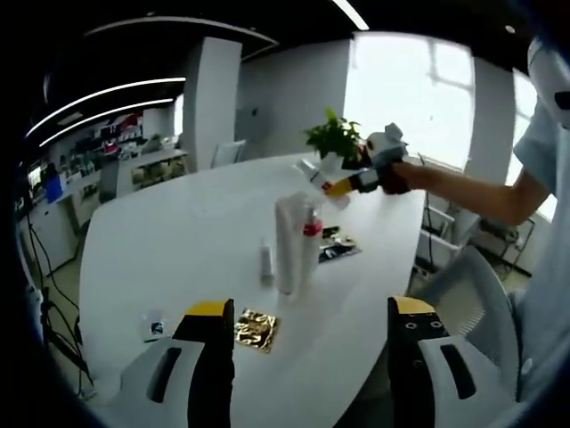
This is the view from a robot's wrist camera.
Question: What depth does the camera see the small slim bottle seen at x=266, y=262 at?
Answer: 13.6 inches

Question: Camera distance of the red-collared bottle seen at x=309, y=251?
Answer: 11.3 inches

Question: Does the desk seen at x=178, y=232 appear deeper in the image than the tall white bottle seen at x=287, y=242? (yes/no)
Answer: yes

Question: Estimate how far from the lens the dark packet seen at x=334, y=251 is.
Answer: 17.0 inches

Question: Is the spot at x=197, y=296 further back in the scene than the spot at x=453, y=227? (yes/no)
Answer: no

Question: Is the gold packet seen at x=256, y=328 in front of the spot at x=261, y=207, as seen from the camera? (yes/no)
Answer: yes

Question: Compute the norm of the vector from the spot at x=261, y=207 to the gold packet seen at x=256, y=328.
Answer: 16.9 inches

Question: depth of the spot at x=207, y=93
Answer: 74.7 inches

